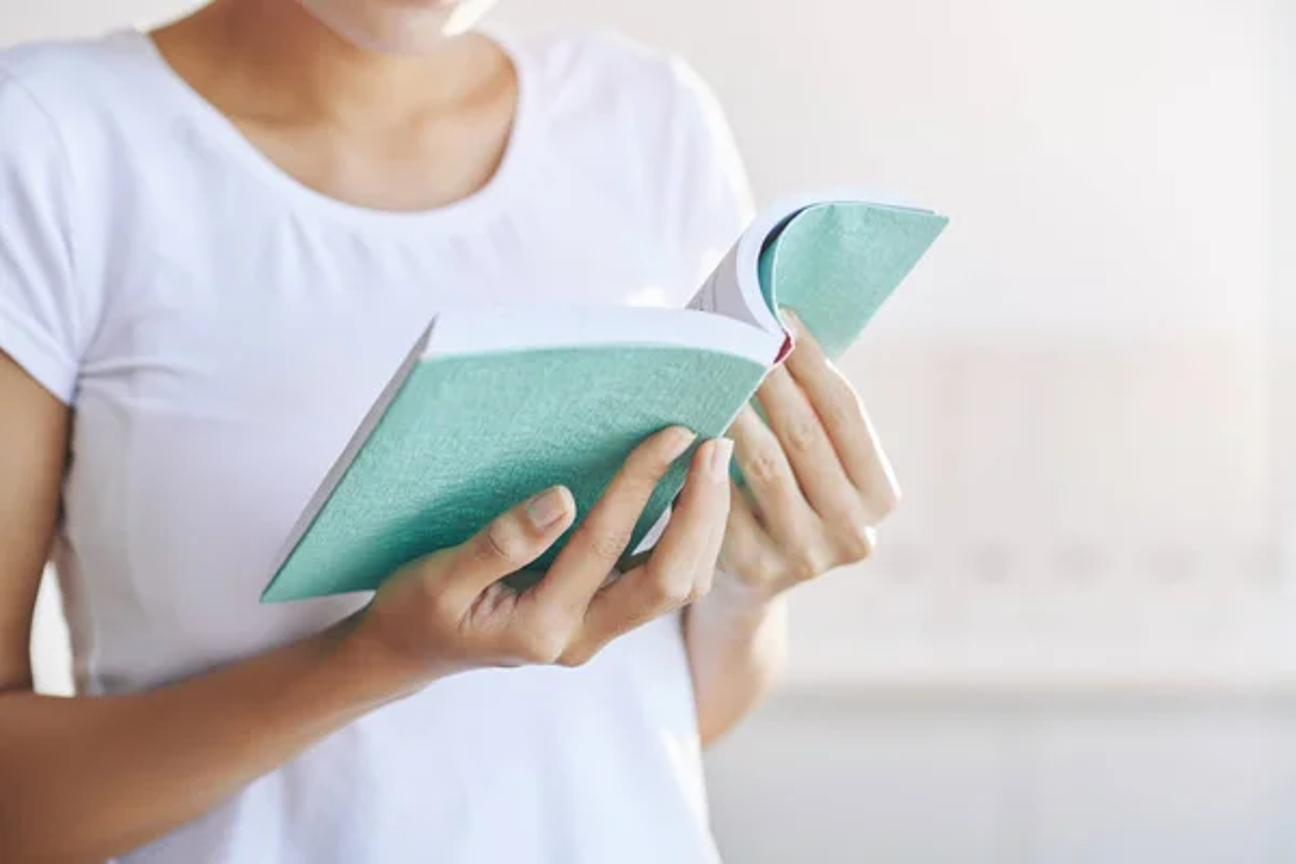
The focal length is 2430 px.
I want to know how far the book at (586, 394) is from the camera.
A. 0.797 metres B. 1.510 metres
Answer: A
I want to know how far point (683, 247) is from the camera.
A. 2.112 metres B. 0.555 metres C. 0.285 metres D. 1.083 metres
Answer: D
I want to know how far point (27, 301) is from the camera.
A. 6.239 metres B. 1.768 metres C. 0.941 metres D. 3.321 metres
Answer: C
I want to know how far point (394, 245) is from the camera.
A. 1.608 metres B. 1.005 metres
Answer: B
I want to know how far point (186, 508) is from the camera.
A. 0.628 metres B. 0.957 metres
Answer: B
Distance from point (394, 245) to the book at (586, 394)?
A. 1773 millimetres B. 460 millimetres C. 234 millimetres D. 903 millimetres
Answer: C
